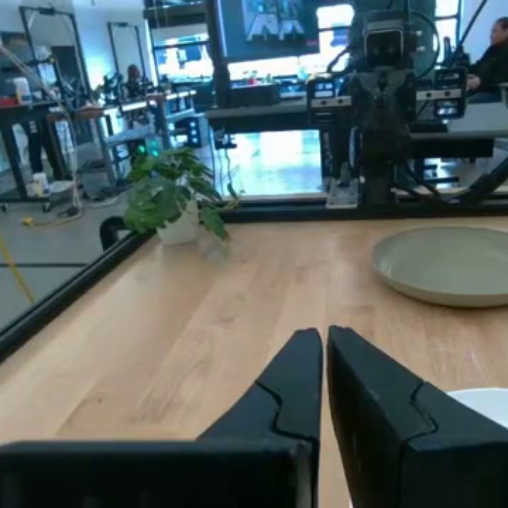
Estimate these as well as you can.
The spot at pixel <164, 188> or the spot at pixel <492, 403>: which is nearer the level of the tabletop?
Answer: the spot at pixel <492, 403>
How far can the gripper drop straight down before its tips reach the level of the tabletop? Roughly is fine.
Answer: 18 cm
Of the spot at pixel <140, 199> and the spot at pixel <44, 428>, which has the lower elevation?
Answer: the spot at pixel <44, 428>
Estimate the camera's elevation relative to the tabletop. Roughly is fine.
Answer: 24 cm
